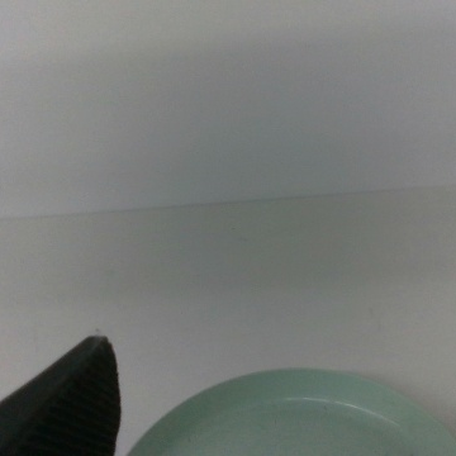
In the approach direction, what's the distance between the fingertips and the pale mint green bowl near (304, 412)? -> 19.2 cm
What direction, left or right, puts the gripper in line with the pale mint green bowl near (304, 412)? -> right
